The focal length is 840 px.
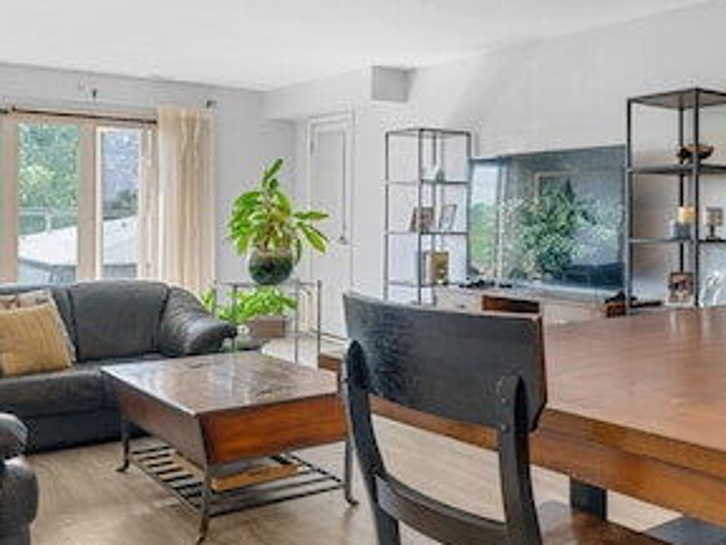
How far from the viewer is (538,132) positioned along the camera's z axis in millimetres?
5504

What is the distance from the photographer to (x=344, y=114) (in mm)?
7822

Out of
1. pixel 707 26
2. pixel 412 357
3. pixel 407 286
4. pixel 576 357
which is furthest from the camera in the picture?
pixel 407 286

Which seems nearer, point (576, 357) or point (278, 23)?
point (576, 357)

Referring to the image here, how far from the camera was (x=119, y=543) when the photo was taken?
333 centimetres

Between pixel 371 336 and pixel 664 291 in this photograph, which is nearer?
pixel 371 336

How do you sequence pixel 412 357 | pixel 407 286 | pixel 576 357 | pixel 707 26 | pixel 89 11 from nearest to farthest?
pixel 412 357, pixel 576 357, pixel 707 26, pixel 89 11, pixel 407 286

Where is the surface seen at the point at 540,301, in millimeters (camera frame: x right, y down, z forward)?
(1089, 176, 5025)

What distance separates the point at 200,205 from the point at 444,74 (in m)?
2.76

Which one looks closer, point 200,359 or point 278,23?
point 200,359

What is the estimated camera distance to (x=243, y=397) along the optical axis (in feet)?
11.6

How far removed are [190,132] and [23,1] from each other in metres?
2.90

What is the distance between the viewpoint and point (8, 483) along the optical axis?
2883 millimetres

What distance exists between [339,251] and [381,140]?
51.2 inches

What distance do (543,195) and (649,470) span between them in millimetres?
4458

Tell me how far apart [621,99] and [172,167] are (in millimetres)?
4388

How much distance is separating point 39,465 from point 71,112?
13.1 feet

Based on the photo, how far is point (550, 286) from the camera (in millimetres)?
5243

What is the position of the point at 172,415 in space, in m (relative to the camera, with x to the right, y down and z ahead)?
(-0.71, 0.54, 3.51)

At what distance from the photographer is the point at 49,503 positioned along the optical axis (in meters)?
3.81

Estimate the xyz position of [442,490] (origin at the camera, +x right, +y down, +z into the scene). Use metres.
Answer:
(0.36, 0.94, 3.72)

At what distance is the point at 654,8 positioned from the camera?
14.7 ft

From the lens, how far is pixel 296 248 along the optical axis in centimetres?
519
